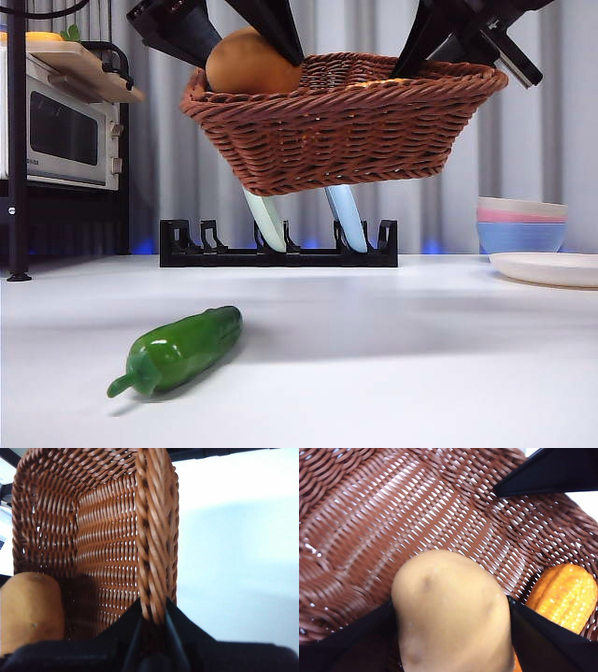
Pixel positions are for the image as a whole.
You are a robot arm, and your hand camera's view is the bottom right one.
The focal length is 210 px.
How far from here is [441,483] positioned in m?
0.207

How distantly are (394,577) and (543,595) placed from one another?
0.128 meters

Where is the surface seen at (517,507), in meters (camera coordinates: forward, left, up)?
(0.207, -0.064, 0.052)

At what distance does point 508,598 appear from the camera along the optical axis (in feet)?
0.405

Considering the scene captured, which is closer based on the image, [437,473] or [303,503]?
[303,503]

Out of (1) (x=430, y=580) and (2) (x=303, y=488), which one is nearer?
(1) (x=430, y=580)

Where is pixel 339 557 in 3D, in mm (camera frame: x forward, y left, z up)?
(180, 96, 3)

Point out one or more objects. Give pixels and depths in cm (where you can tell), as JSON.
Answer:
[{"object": "potato", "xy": [449, 634], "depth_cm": 9.4}, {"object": "basket floor", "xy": [392, 508]}, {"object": "ridged orange corn", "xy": [565, 594], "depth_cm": 17.8}]

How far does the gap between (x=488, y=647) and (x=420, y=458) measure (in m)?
0.179

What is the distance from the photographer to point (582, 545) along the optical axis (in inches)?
7.81

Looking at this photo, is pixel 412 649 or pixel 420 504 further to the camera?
pixel 420 504

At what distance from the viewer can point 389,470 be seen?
191 millimetres

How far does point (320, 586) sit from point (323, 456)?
0.336 ft

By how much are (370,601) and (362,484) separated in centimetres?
10.2

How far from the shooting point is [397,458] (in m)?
0.195

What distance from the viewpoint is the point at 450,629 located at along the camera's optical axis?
0.310 feet

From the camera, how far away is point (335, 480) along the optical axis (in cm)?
18.3

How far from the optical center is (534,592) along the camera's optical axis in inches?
7.46
